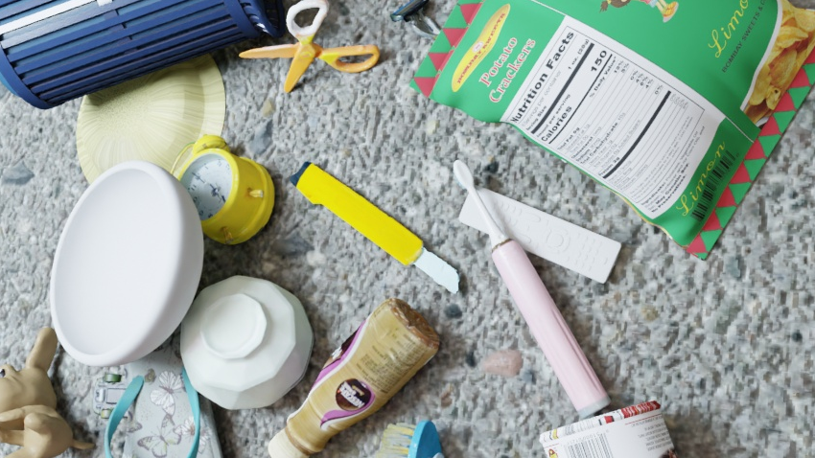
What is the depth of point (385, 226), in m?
0.75
